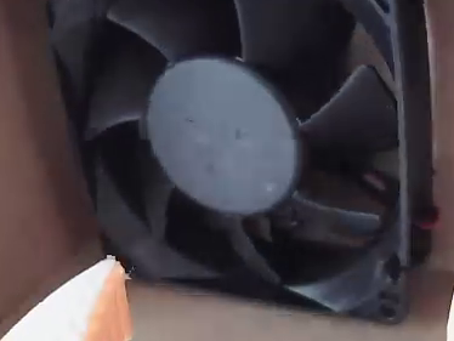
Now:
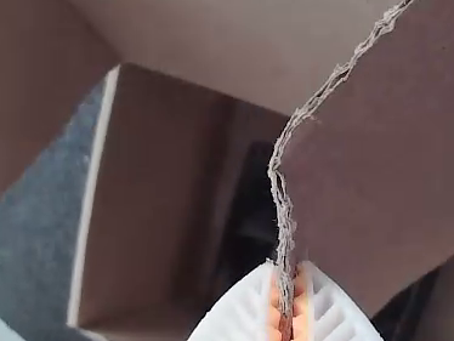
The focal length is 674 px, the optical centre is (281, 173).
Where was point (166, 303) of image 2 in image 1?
[67, 266]
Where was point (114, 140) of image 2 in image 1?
out of view
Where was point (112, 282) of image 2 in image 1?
out of view
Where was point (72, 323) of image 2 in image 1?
out of view
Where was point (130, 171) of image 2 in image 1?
out of view
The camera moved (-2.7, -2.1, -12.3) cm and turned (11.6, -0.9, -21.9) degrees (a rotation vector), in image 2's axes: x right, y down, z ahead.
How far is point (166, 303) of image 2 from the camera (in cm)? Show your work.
Match in image 1: (67, 266)
Lens distortion: too large to triangulate
Depth by eye ≈ 33.7 cm
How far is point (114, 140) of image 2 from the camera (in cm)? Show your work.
Match in image 1: out of view, so can't triangulate
Depth by eye ≈ 26.8 cm
